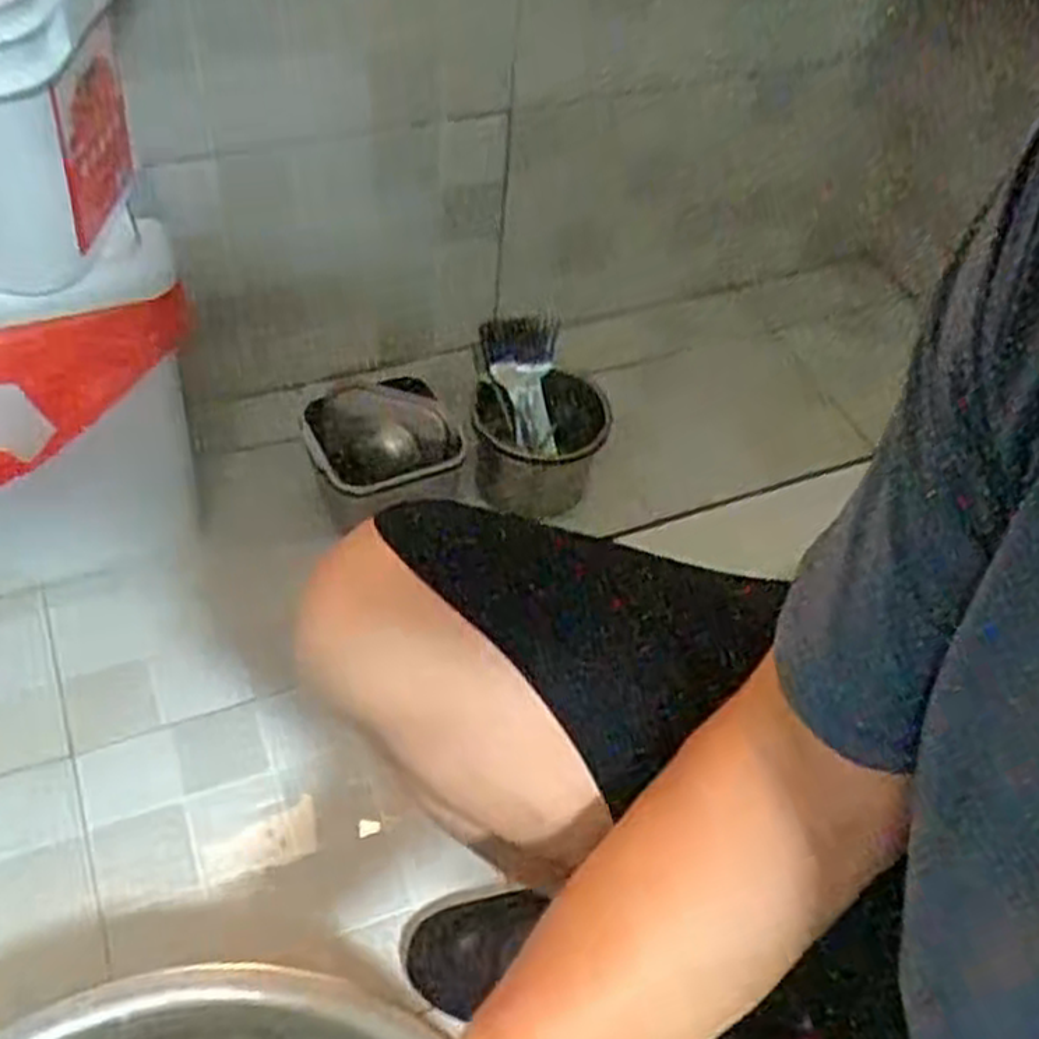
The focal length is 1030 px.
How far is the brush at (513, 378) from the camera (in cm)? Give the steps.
Edge pixels: (530, 314), (529, 455)
True size across the line of sight: about 14.7 cm
Size in the image = sqrt((530 - 529)^2 + (455 - 314)^2) = 141 px
Depth = focal length * true size / size in the image = 1030 * 14.7 / 141 = 107.4 cm
